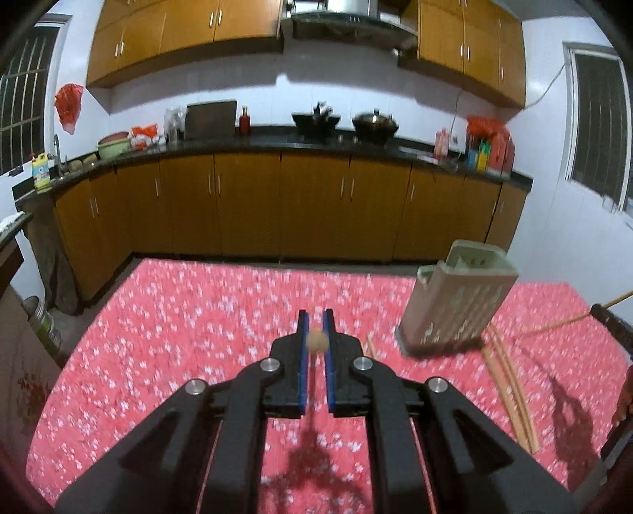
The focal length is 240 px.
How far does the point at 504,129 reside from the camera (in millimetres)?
1402

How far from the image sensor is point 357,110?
1.597 meters

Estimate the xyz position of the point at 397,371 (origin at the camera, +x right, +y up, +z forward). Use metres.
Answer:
(0.102, -0.143, 0.270)

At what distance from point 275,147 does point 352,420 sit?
4.210ft

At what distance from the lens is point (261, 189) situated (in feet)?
4.341

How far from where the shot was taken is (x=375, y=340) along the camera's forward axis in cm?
31.7

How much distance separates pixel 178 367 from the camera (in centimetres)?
24.2

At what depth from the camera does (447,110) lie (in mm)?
1574

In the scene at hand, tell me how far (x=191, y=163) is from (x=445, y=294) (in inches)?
55.76

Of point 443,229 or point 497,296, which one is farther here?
point 443,229

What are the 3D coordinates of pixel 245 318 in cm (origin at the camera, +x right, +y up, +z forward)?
(-10.0, -8.7, 33.1)

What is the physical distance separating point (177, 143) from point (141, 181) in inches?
16.43

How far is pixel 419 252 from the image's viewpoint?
161.8cm

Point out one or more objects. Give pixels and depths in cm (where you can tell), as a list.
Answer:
- black kitchen counter (276, 144): 122.4 cm
- stove hood (348, 23)
- dark cutting board (211, 118): 149.6 cm
- red bottle (244, 121): 153.1 cm
- window (597, 126)

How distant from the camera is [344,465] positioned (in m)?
0.169

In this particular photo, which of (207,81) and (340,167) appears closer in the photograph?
(340,167)

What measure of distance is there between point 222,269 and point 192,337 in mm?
160

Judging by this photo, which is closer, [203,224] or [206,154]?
[206,154]
